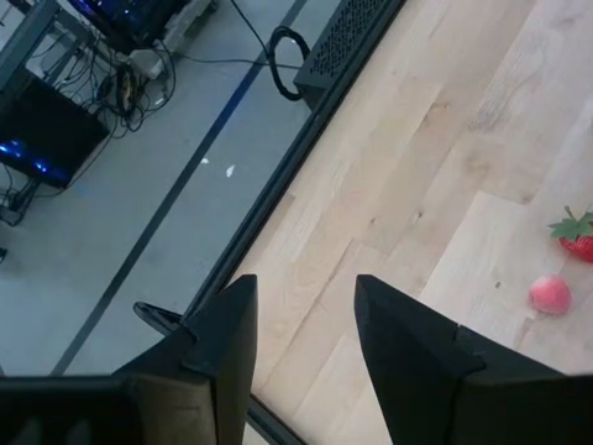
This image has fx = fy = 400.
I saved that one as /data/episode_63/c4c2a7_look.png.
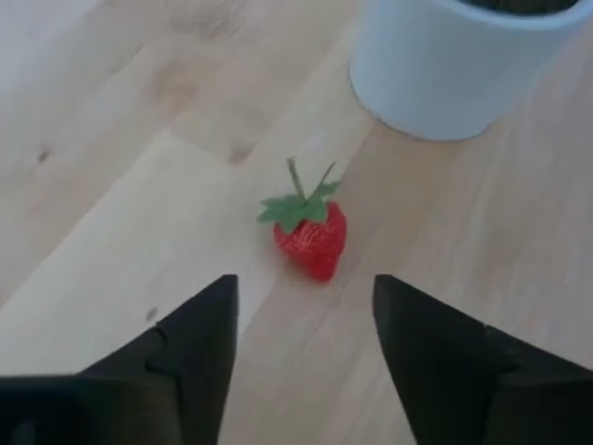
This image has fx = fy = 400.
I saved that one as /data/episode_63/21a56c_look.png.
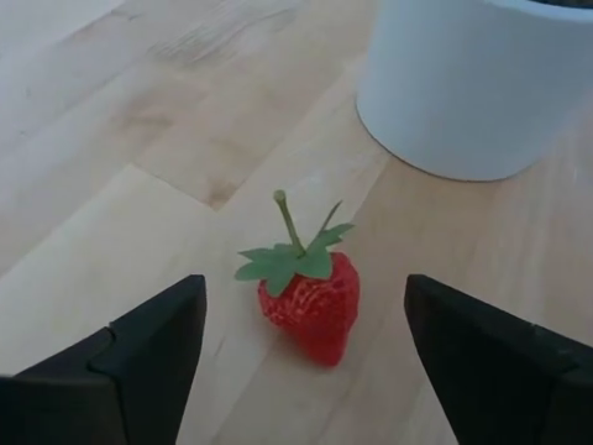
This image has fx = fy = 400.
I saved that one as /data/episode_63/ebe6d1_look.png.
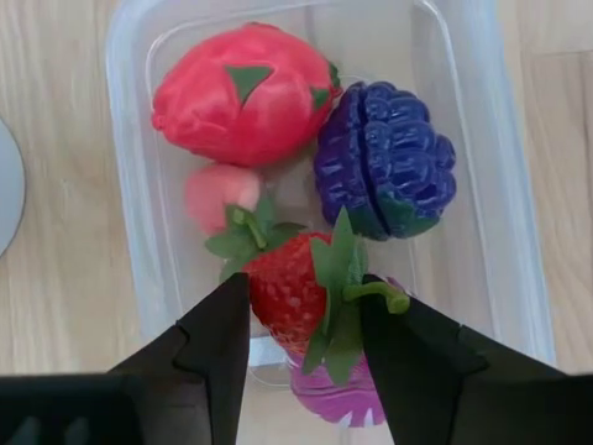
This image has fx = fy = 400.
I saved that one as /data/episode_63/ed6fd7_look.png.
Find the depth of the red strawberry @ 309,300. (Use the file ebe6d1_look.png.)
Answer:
About 114 mm
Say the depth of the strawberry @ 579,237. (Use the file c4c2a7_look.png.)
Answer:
About 346 mm
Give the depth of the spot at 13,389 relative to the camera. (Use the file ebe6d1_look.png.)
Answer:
About 36 mm
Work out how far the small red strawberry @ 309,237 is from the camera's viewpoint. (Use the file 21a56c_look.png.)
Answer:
About 164 mm
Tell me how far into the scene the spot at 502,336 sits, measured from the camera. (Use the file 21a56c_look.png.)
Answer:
About 72 mm
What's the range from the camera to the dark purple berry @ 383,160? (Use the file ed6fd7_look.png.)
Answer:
About 132 mm
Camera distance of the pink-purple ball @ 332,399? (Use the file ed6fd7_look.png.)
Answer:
About 121 mm
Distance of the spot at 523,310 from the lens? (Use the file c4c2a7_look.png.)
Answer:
About 367 mm
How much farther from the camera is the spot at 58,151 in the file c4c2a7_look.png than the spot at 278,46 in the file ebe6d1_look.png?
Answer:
1882 mm
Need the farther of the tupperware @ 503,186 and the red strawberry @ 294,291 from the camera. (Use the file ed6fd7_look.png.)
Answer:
The tupperware
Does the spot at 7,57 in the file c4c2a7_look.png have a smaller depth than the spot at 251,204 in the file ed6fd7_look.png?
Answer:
No
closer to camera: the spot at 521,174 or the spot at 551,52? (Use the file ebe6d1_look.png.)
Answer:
The spot at 551,52
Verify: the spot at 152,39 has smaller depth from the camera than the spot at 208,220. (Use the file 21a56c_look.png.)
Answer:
No
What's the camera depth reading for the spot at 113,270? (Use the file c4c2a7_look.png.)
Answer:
About 1830 mm
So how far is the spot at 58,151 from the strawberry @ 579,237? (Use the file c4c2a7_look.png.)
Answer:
About 2380 mm
